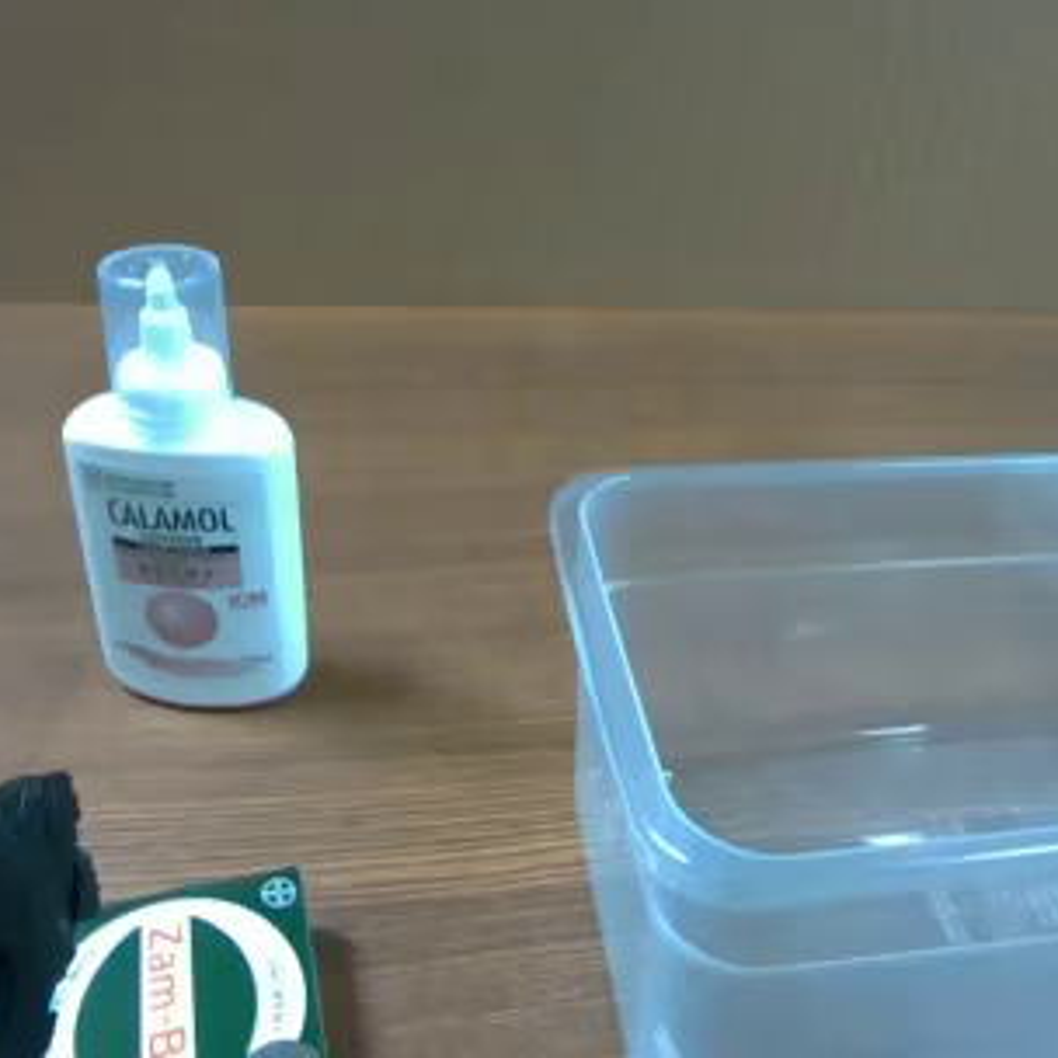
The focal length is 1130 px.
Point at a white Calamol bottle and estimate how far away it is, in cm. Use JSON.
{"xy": [179, 450], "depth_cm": 29.4}
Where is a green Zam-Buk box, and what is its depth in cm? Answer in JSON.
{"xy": [193, 976], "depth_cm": 23.7}
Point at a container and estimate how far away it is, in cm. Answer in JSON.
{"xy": [889, 638], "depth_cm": 34.0}
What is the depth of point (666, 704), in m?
0.334
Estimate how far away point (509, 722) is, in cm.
35.0
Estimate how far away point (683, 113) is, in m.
0.595
